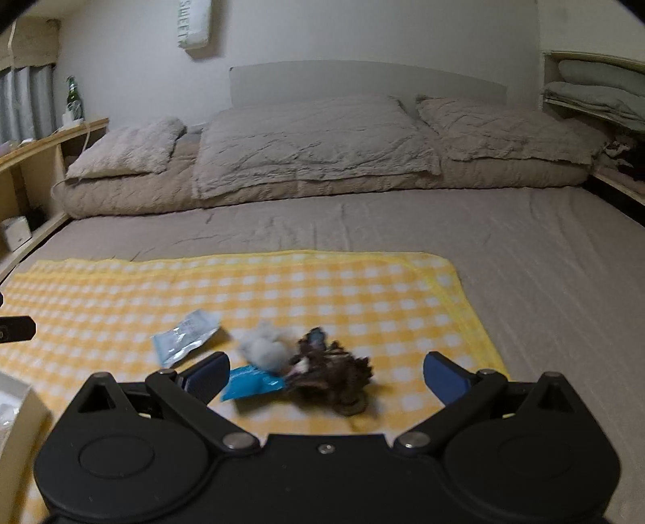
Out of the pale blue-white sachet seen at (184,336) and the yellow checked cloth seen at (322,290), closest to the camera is the pale blue-white sachet.
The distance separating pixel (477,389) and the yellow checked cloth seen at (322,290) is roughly 353 mm.
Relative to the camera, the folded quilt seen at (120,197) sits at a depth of 677 mm.
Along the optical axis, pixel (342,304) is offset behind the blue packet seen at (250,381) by 133 mm.
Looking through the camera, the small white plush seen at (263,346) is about 289 mm away.
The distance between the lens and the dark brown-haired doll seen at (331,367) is 258 mm.
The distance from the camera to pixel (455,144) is 771 mm.
